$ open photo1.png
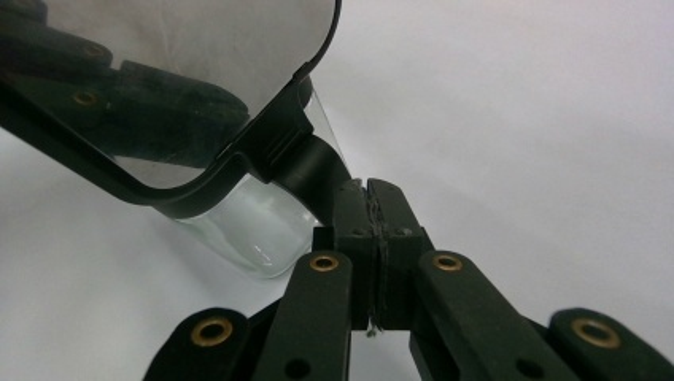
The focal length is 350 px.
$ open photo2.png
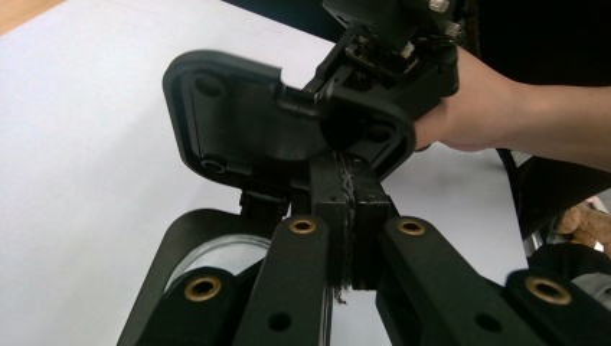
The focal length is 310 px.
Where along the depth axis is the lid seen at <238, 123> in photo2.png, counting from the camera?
9.6 centimeters
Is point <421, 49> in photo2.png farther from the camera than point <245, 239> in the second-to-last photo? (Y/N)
N
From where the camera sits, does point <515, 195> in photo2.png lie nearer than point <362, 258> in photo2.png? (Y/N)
N
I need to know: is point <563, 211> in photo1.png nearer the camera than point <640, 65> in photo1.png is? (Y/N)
Y
